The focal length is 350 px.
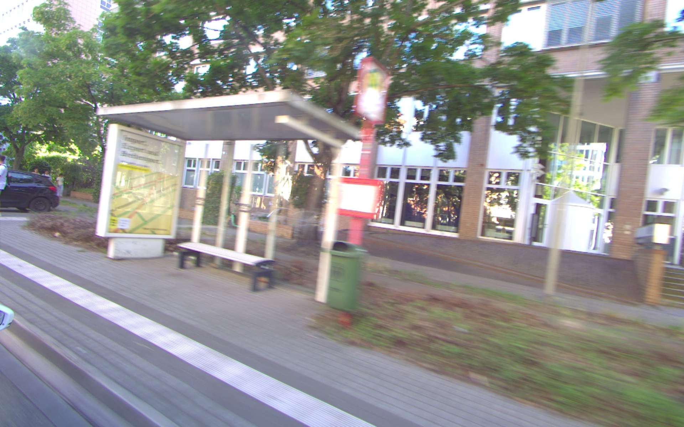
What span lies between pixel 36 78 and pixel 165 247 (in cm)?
1181

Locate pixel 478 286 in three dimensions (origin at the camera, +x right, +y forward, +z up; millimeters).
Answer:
(3170, 8238, -1427)

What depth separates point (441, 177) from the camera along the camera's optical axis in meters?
19.9

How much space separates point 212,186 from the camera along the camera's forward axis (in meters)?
16.9

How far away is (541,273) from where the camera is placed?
1153cm

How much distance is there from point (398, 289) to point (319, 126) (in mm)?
3073

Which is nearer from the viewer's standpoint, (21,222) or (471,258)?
(21,222)

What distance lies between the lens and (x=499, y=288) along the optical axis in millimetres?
8767

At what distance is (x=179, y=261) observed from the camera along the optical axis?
6.78 m

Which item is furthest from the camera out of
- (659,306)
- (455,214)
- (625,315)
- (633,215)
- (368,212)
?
(455,214)

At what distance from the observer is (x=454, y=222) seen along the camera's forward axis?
17.8m

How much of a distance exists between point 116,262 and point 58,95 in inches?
596

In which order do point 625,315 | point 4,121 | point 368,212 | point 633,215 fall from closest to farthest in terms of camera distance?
point 368,212 → point 625,315 → point 633,215 → point 4,121

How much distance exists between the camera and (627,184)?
12.7m

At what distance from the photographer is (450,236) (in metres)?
16.2

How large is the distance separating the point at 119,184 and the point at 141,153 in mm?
670

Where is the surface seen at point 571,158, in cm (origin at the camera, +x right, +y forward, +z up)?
(446, 687, 122)

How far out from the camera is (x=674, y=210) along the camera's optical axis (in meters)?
18.3

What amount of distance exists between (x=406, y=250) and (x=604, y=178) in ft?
43.5

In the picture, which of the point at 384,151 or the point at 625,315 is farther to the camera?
the point at 384,151

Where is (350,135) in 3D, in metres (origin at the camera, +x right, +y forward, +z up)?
(0.09, 4.86, 1.16)

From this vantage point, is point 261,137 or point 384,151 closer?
point 261,137

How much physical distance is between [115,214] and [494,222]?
50.2 feet
